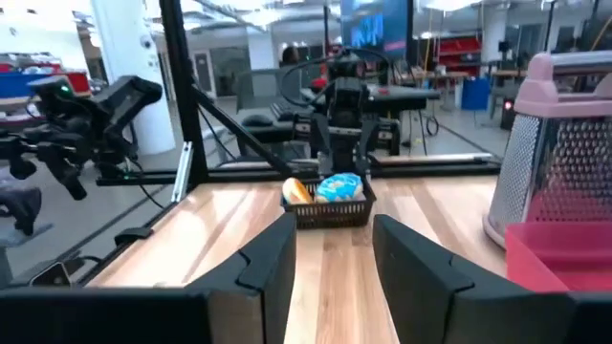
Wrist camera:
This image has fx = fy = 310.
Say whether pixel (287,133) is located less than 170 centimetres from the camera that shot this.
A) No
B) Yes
B
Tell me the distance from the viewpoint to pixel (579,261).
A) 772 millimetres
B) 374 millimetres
B
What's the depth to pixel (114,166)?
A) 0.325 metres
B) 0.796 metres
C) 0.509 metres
B
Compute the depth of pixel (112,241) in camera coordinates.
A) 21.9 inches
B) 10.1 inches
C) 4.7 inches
A
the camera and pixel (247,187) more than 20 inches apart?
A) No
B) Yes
B
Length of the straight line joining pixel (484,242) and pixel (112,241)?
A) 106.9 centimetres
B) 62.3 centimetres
B
